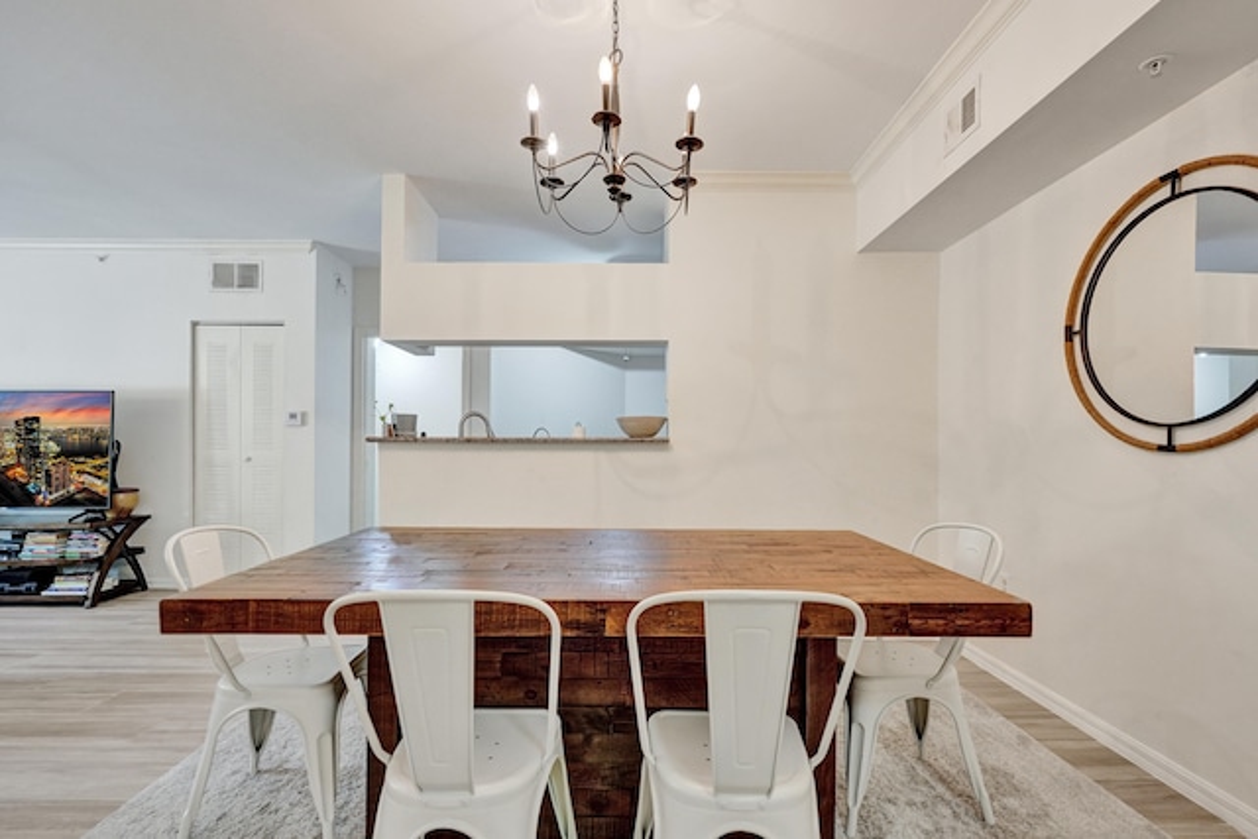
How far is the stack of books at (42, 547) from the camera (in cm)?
401.2
